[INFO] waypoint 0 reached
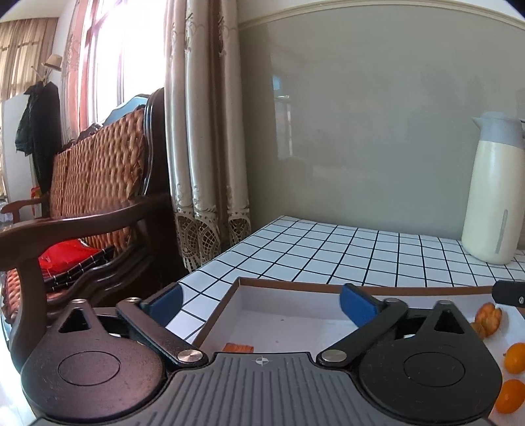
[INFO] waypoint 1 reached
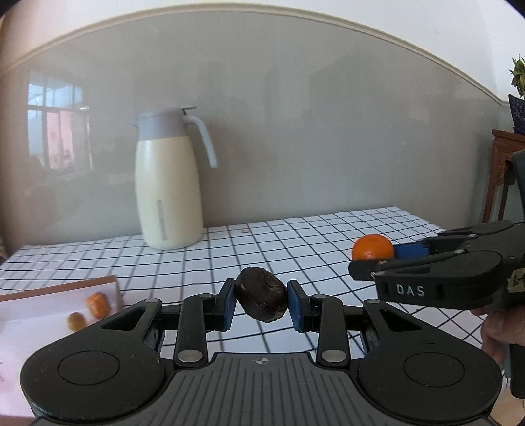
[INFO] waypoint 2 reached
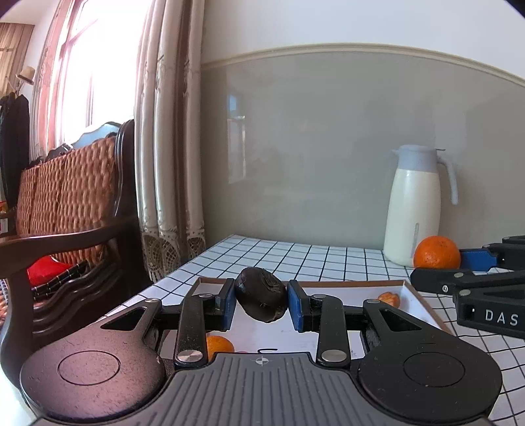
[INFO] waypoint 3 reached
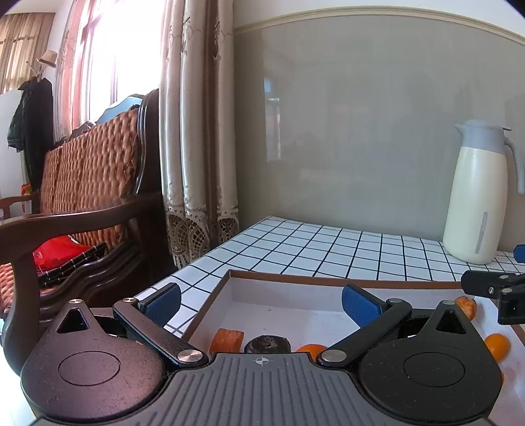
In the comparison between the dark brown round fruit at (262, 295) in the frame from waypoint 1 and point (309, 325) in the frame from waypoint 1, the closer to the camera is point (309, 325) in the frame from waypoint 1.
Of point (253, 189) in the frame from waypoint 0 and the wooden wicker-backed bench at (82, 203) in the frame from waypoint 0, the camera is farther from the wooden wicker-backed bench at (82, 203) in the frame from waypoint 0.
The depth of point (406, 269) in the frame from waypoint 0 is 32.8 cm.
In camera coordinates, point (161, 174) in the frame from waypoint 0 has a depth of 63.4 cm.
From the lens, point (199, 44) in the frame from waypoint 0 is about 45.0 cm away.
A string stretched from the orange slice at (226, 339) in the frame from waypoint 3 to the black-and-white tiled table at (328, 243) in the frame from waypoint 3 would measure 32.1 cm.
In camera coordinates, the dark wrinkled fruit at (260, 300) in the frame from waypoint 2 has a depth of 12.9 cm.
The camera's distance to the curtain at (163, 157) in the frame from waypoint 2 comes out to 60.6 cm.
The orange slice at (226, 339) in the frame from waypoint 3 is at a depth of 19.6 cm.
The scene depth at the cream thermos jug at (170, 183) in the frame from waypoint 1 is 41.8 cm.
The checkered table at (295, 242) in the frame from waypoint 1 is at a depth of 48.1 cm.
